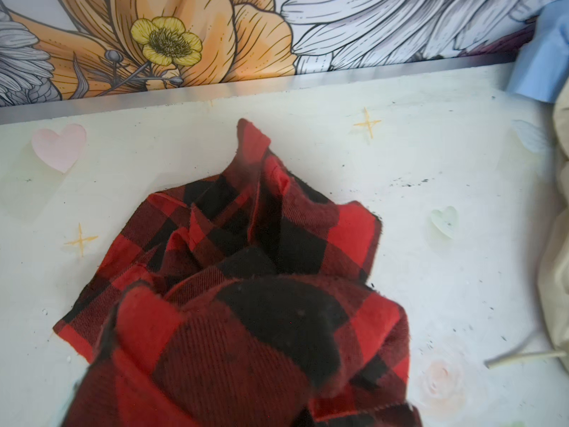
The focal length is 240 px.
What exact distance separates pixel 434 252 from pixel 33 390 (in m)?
0.414

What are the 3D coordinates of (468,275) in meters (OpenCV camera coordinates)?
(0.204, 0.064, 0.290)

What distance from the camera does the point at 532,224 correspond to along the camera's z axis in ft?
1.027

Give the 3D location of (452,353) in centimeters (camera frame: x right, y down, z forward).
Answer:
(17.6, 13.8, 27.5)

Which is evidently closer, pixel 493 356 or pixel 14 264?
pixel 14 264

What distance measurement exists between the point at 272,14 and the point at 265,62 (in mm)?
58

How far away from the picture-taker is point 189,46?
0.224 m

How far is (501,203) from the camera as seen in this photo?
0.309 meters

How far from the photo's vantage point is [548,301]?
0.927 ft

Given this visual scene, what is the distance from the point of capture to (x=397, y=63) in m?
0.330

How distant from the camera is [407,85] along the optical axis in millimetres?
306

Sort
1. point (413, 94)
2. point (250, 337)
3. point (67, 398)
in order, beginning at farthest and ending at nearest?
1. point (413, 94)
2. point (67, 398)
3. point (250, 337)

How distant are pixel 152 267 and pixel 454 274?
0.318 meters

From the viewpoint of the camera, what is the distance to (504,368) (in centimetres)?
28.4

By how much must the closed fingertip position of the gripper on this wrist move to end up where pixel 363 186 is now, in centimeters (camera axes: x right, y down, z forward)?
(9.7, -7.7, 18.5)

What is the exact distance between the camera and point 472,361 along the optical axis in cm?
27.8

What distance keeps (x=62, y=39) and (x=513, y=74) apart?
485mm

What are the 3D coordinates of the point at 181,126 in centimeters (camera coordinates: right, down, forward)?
(-11.3, -8.8, 24.9)

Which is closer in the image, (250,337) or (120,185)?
(250,337)

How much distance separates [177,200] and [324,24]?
219 mm

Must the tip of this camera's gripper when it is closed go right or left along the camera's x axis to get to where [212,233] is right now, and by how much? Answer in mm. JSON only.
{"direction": "left", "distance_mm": 53}

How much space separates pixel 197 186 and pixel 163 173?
4.2 centimetres

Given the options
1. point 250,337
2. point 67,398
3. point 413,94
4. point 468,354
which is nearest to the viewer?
point 250,337

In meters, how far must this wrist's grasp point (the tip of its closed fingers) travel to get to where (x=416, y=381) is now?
0.247

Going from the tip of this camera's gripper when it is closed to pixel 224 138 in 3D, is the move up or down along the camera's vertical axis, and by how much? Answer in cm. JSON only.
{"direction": "up", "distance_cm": 12.6}

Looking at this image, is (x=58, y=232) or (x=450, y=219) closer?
(x=58, y=232)

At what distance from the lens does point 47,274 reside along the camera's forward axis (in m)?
0.210
